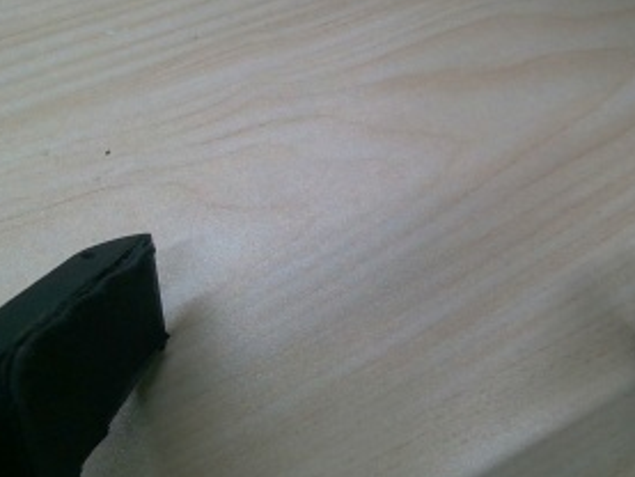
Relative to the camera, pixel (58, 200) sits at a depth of 0.114 m.
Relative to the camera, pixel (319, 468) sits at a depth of 0.087 m.
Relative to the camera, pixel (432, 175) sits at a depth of 0.110 m.
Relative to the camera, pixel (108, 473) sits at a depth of 0.089 m.
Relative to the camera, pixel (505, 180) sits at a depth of 0.108 m.
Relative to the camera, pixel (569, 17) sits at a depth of 0.128 m.
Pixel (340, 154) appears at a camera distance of 0.114 m.
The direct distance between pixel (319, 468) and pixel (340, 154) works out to 0.065 m.
